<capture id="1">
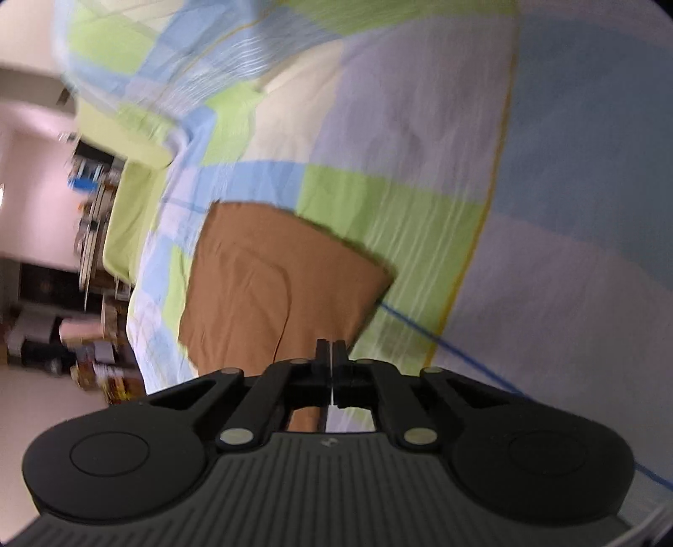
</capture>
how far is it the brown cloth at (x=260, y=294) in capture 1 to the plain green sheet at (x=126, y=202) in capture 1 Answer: Roughly 140.5 centimetres.
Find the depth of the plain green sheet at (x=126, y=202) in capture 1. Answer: Roughly 128.1 centimetres.
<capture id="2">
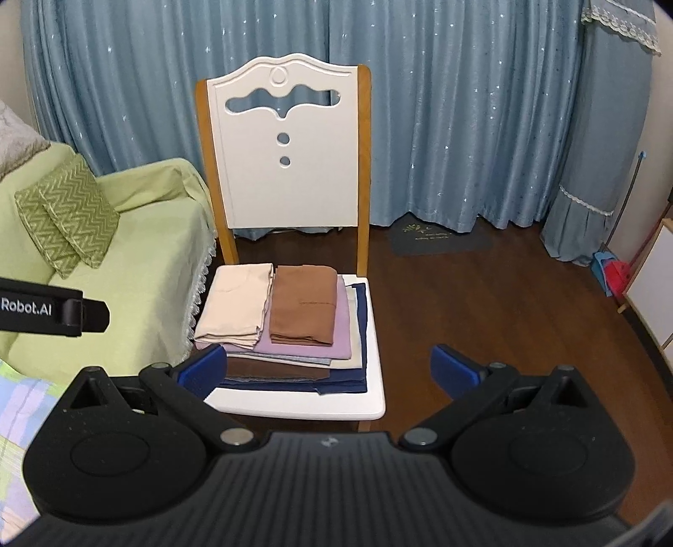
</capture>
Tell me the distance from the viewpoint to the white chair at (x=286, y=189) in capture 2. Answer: Roughly 70.5 centimetres.
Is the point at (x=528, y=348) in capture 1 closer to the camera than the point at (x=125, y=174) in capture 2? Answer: Yep.
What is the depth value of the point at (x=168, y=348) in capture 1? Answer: Roughly 47.4 centimetres.
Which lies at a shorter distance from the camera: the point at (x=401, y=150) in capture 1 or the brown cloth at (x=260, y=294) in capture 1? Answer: The point at (x=401, y=150) in capture 1.
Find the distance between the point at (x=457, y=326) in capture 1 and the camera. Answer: Roughly 15.2 centimetres.
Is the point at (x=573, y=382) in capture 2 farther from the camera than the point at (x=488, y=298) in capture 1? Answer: Nope.
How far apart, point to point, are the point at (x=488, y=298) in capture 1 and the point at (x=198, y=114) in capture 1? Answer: Roughly 60.5 centimetres.
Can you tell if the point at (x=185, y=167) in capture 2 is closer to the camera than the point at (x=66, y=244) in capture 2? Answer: Nope.
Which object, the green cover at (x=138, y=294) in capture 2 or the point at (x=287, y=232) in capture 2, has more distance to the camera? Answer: The point at (x=287, y=232) in capture 2.
